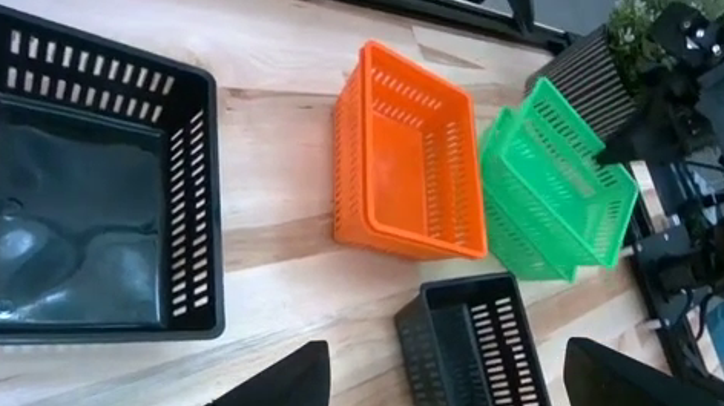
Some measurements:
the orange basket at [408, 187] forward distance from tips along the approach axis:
35.1 centimeters
